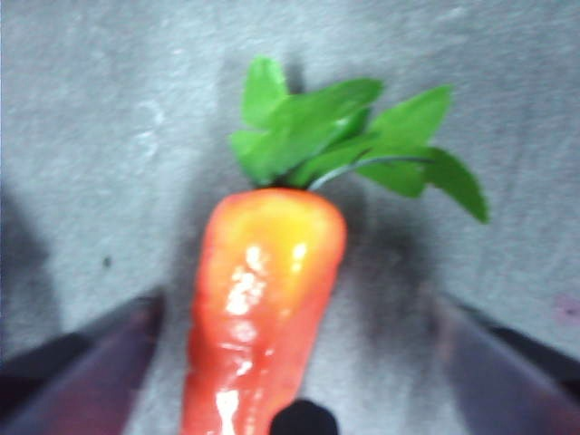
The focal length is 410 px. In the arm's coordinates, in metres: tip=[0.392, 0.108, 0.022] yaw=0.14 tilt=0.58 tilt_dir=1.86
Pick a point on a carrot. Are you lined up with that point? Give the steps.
Carrot: pixel (263, 309)
Spot straight below the gripper: (296, 295)
Gap right in the image ≈ -0.006 m
Gap up in the image ≈ -0.003 m
Image right, in the arm's axes = (cos(yaw), sin(yaw)) = (cos(0.14), sin(0.14)) = (0.990, 0.140)
Image up, in the arm's axes = (-sin(yaw), cos(yaw)) = (-0.140, 0.990)
Move = gap right × image right + gap up × image up = -0.006 × (0.990, 0.140) + (-0.003) × (-0.140, 0.990) = (-0.006, -0.004) m
Goal = tip + move = (0.392, 0.108) + (-0.006, -0.004) = (0.386, 0.104) m
Distance to move = √((-0.006)² + (-0.004)²) = 0.007 m
Lined up (within 0.02 m)? 0.007 < 0.02, so yes
